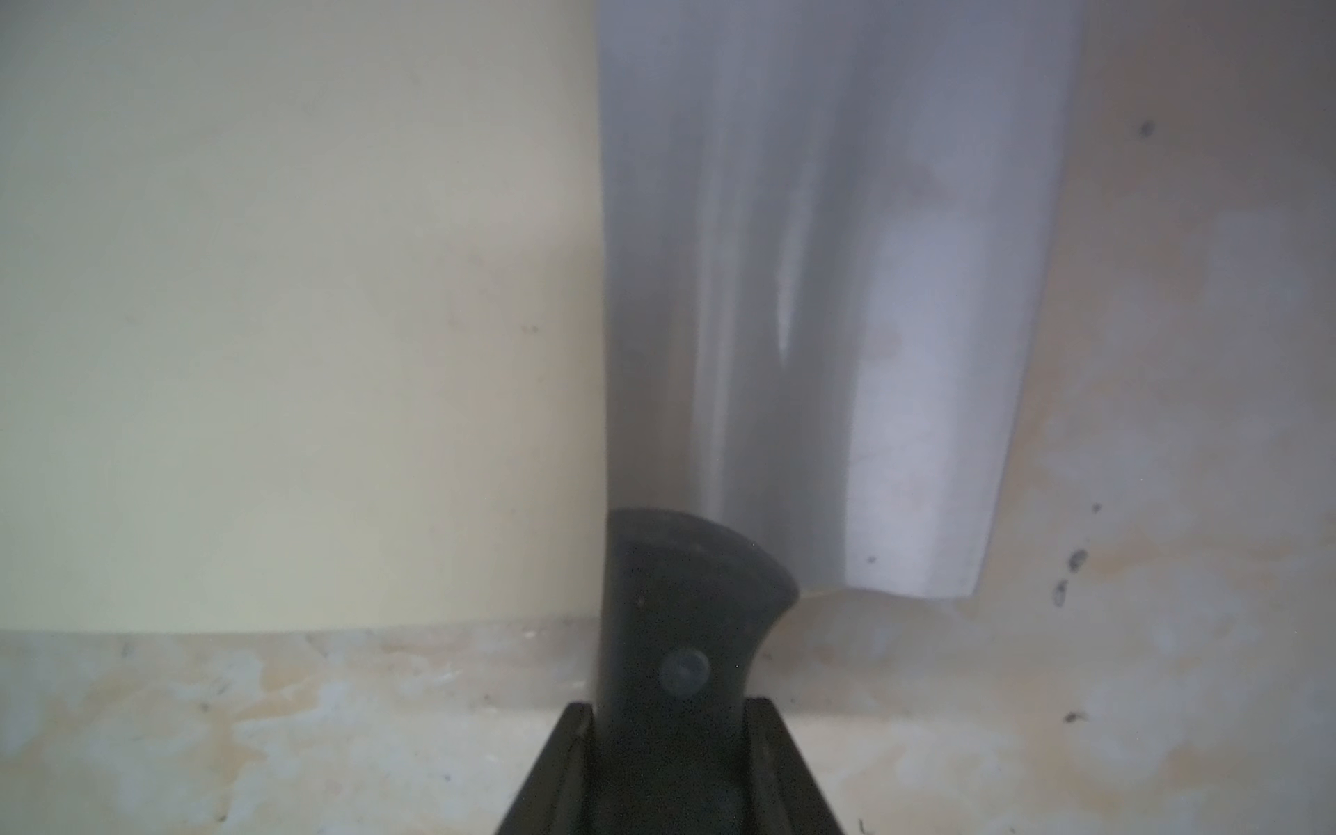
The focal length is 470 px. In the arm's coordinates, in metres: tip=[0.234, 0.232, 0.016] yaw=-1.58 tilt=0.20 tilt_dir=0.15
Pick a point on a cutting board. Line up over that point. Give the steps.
Cutting board: pixel (290, 327)
Where the gripper would land: (664, 696)
Gap right in the image ≈ -0.061 m
Gap up in the image ≈ 0.068 m
Image right, in the arm's axes = (cos(yaw), sin(yaw)) = (cos(-1.58), sin(-1.58)) = (-0.009, -1.000)
Image up, in the arm's axes = (-sin(yaw), cos(yaw)) = (1.000, -0.009)
Move = gap right · image right + gap up · image up = -0.061 · (-0.009, -1.000) + 0.068 · (1.000, -0.009) = (0.069, 0.060) m
Target = tip + move = (0.234, 0.232) + (0.069, 0.060) = (0.303, 0.292) m
Distance to move = √(0.069² + 0.060²) = 0.091 m
Lined up before moving (within 0.02 m)? 0.091 ≥ 0.02, so no
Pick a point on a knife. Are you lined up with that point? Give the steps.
Knife: pixel (810, 291)
Where the gripper would land: (664, 696)
Gap right in the image ≈ 0.023 m
Gap up in the image ≈ 0.074 m
Image right, in the arm's axes = (cos(yaw), sin(yaw)) = (cos(-1.58), sin(-1.58)) = (-0.009, -1.000)
Image up, in the arm's axes = (-sin(yaw), cos(yaw)) = (1.000, -0.009)
Move = gap right · image right + gap up · image up = 0.023 · (-0.009, -1.000) + 0.074 · (1.000, -0.009) = (0.074, -0.024) m
Target = tip + move = (0.234, 0.232) + (0.074, -0.024) = (0.308, 0.208) m
Distance to move = √(0.074² + (-0.024)²) = 0.078 m
Lined up (within 0.02 m)? 0.078 ≥ 0.02, so no
